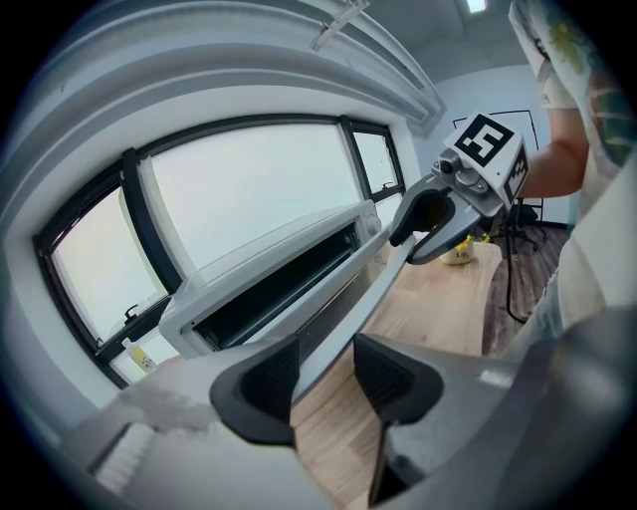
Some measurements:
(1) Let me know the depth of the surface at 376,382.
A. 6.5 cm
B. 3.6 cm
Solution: A. 6.5 cm
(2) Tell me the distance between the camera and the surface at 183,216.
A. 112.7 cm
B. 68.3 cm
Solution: B. 68.3 cm
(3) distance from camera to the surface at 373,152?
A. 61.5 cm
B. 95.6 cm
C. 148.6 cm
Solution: C. 148.6 cm
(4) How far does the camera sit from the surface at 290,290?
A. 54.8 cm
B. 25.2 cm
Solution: B. 25.2 cm
